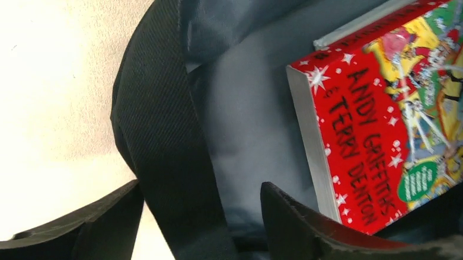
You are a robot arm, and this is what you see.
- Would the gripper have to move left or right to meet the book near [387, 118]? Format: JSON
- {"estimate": "right"}
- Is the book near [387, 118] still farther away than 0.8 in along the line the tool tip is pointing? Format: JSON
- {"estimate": true}
